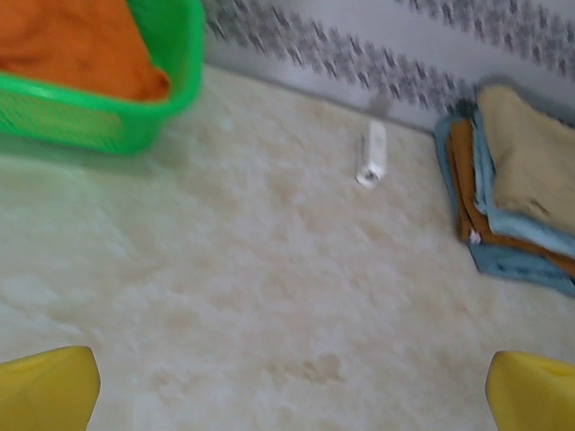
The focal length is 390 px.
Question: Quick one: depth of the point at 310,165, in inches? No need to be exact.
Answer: 21

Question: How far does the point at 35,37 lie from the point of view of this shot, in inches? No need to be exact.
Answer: 17

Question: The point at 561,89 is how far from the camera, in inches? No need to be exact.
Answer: 26

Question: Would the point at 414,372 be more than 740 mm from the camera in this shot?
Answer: Nope.

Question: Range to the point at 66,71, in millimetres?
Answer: 424

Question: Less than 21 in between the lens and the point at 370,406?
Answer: Yep.

